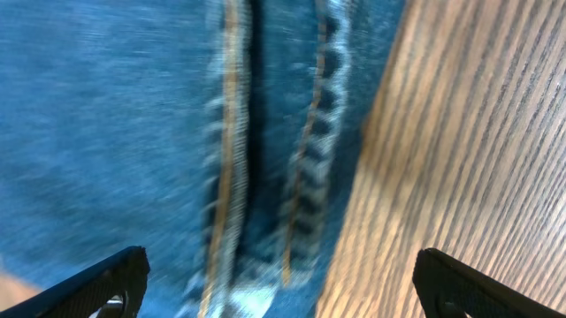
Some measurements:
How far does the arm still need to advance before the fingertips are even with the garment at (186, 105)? 4.6cm
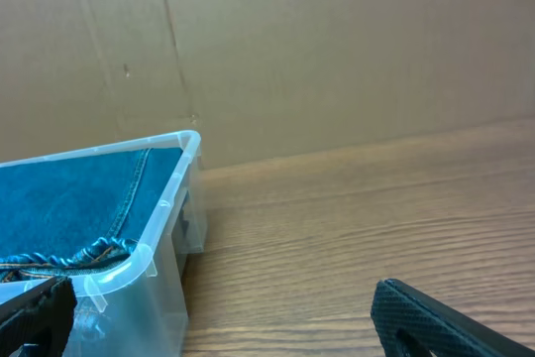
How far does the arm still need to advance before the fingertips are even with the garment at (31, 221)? 18.8cm
